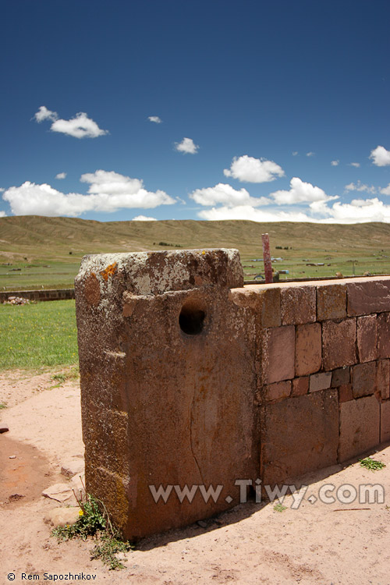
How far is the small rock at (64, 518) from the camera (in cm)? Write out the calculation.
Edges: (43, 519), (79, 515)
Real size: about 31.0 cm
Size in the image = sqrt((79 - 43)^2 + (519 - 515)^2) = 36 px
Focal length: about 450 px
Distance from the camera = focal length * real size / size in the image = 450 * 31.0 / 36 = 387.5 cm
